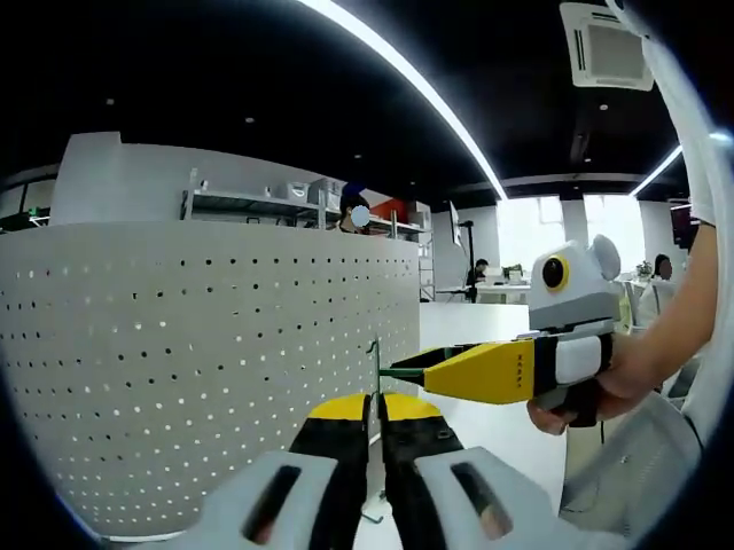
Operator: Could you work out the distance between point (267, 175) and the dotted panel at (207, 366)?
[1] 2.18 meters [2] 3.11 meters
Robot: [2] 3.11 meters
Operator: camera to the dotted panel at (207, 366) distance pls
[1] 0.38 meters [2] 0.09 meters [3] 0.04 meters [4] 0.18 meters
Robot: [4] 0.18 meters
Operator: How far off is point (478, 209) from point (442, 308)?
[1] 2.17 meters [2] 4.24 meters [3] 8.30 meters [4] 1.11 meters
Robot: [2] 4.24 meters
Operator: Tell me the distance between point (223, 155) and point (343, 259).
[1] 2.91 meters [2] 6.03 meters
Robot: [1] 2.91 meters
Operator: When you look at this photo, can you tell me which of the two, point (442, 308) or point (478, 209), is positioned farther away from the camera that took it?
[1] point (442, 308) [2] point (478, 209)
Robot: [2] point (478, 209)
